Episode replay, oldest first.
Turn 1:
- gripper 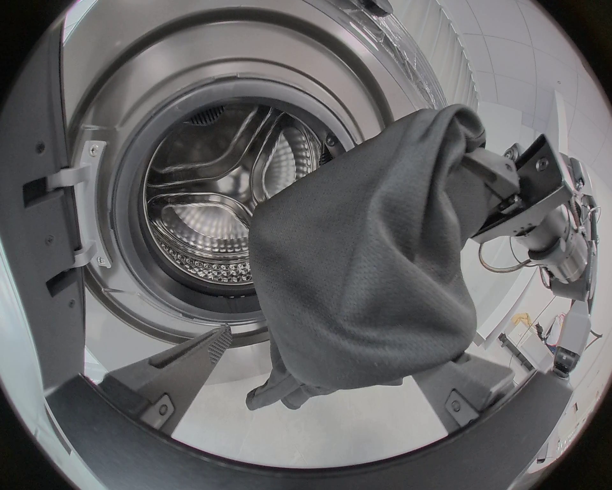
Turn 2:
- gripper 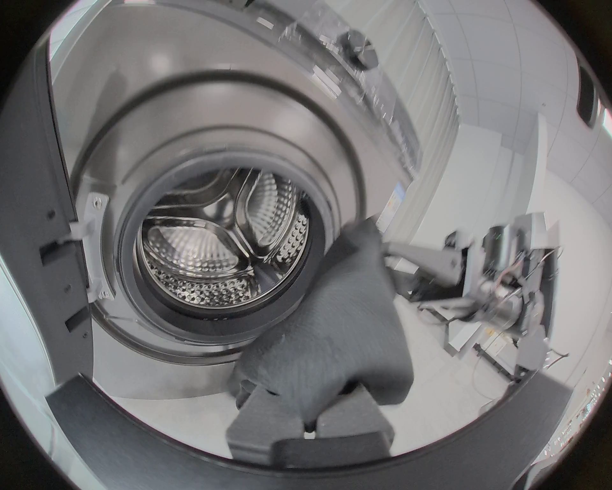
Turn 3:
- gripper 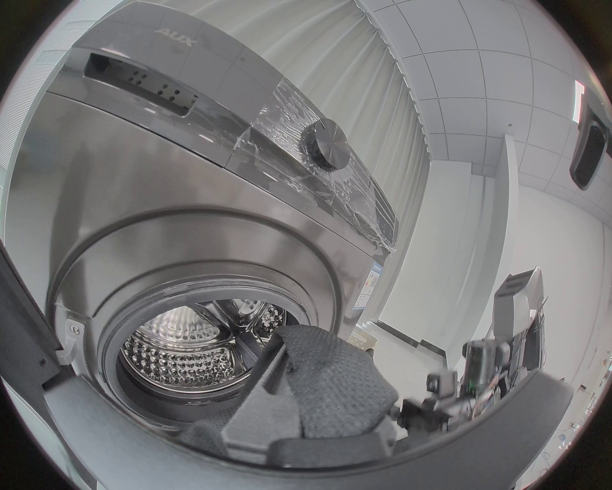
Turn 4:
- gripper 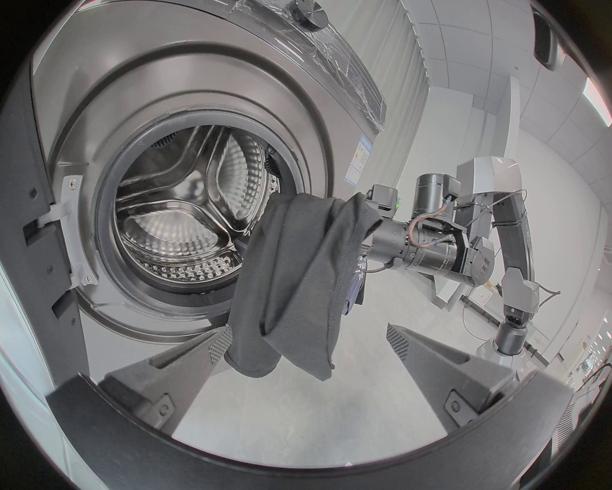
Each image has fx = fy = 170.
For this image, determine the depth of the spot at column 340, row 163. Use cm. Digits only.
32.6
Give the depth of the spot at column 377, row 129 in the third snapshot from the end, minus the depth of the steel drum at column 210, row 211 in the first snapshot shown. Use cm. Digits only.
-20.5
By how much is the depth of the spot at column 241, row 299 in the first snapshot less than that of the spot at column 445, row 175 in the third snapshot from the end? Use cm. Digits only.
145.5
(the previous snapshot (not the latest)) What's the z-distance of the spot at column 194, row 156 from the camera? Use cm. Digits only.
10.8
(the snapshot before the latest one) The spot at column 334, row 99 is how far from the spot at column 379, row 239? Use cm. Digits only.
95.3
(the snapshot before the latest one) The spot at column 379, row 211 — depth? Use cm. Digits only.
28.2
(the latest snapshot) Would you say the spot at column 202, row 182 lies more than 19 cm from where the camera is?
yes
